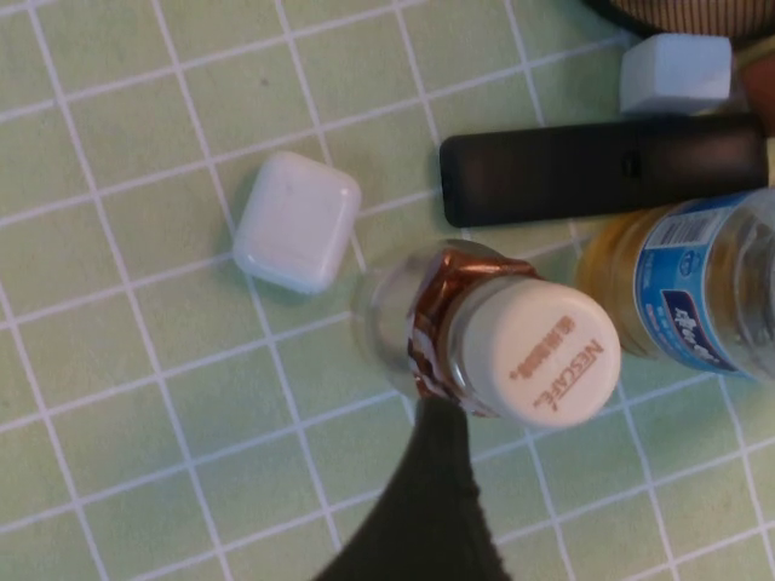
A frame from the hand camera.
Operator: What is the distance between the camera and the bottle at 679,275 in centimeters?
Robot: 23.7
Operator: What's the depth to the small white case at 292,239 in centimeters?
Robot: 29.1
Operator: I'd like to know the width of the small white case at 292,239. Use centimeters.
Robot: 4.2
